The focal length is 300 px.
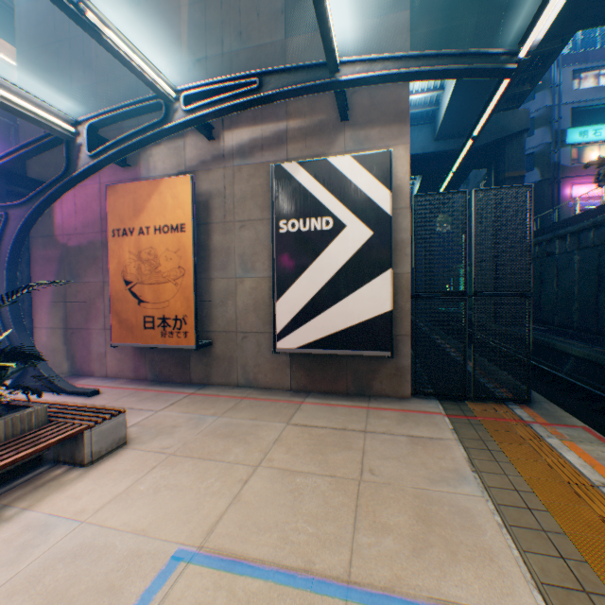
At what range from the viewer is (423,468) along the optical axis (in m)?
4.38

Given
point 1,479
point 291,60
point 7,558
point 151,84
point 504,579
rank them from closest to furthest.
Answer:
point 504,579, point 7,558, point 1,479, point 151,84, point 291,60

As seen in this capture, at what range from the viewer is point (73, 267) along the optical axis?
9.70 m

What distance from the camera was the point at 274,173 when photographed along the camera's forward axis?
7008 mm

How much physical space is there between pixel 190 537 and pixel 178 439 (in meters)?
2.40

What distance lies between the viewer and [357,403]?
698cm

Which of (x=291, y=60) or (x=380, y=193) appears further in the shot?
(x=291, y=60)

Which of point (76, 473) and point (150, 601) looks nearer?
point (150, 601)

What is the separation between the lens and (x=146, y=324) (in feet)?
26.3

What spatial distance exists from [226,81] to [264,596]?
328 inches

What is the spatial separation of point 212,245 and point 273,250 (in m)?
2.29

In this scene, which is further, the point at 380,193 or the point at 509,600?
the point at 380,193

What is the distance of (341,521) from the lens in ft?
11.1

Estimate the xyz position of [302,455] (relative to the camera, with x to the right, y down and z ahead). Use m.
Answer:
(-0.01, 2.41, 4.78)

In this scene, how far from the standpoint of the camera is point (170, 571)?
2.80 meters

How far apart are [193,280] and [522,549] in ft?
24.3

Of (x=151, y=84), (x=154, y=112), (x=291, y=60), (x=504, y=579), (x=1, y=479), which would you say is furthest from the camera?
(x=291, y=60)

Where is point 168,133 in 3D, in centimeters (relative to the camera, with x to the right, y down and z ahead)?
(-311, -392, 702)

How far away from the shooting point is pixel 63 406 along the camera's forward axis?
5.35 meters

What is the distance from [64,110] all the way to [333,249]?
392 inches

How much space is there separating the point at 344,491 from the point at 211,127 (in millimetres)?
8845

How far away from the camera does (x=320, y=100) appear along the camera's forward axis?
7.54 m

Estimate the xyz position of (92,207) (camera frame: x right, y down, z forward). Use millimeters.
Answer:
(-6551, -2959, 9422)
